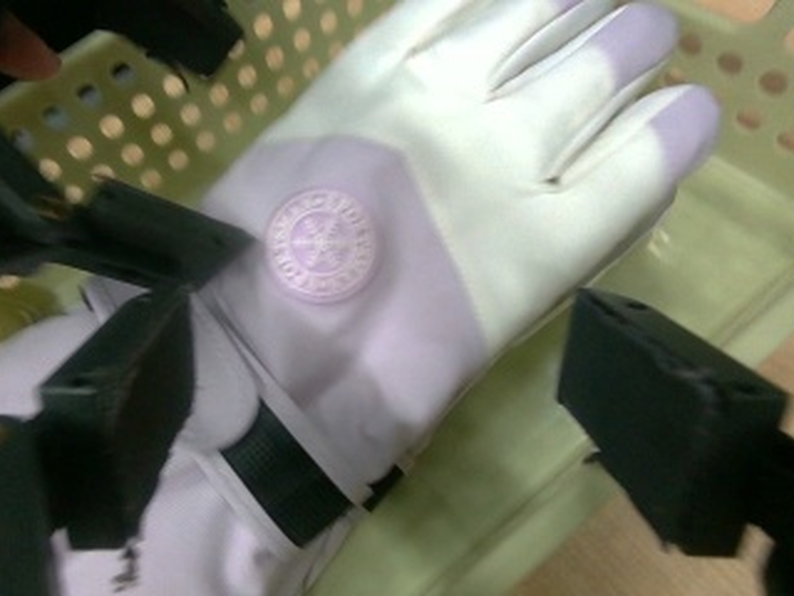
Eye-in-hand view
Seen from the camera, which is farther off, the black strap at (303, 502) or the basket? The basket.
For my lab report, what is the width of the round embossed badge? 3 cm.
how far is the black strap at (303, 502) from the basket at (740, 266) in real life 17 cm.
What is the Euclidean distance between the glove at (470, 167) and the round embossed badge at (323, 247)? 4 cm.
